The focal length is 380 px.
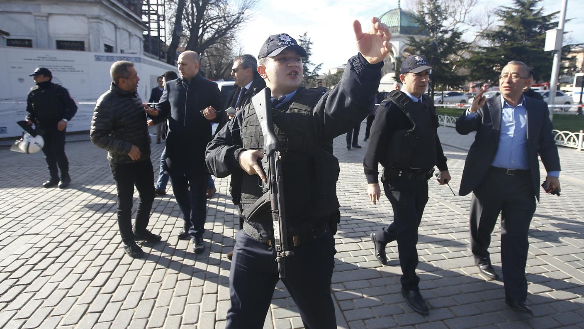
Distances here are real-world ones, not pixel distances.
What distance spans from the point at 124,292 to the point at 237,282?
194 cm

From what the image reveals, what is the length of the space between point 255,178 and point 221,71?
49320 mm

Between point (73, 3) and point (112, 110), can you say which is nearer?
point (112, 110)

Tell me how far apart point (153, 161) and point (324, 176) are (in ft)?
28.6

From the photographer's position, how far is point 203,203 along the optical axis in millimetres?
4434

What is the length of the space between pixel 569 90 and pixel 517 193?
146 ft

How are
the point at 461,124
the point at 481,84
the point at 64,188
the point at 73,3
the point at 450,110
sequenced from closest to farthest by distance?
the point at 461,124
the point at 64,188
the point at 73,3
the point at 481,84
the point at 450,110

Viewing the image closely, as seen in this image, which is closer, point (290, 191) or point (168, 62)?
point (290, 191)

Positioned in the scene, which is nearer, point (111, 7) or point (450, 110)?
point (111, 7)

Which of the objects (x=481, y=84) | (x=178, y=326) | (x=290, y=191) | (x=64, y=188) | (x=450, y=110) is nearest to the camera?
(x=290, y=191)

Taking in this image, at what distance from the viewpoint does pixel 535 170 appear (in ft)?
10.8

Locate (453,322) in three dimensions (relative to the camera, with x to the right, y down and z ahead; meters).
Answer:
(1.31, 1.28, 3.04)

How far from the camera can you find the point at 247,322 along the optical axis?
2109mm

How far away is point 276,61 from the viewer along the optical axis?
208cm

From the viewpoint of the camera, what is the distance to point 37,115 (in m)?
7.00

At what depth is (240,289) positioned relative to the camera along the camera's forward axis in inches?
82.7

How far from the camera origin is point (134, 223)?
16.5 feet

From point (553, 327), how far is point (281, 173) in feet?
8.84

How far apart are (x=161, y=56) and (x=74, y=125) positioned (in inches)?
942

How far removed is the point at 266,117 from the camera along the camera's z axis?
1897 millimetres

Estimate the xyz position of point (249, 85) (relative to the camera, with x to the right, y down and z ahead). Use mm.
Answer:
(-499, -927, 4406)

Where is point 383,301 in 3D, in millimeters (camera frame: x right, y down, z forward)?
(814, 1219, 3342)

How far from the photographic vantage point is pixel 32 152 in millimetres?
7125
